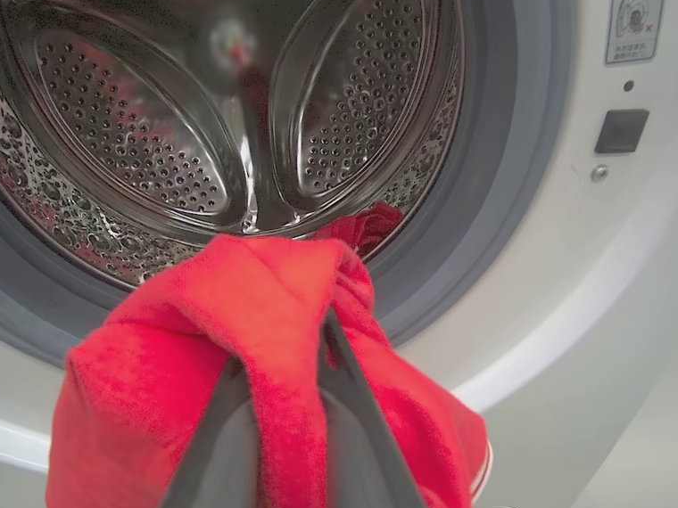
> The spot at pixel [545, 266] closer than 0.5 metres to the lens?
Yes
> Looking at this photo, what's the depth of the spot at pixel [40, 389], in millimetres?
249
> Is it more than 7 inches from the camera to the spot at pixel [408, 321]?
Yes
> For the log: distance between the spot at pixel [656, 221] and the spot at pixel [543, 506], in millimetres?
314
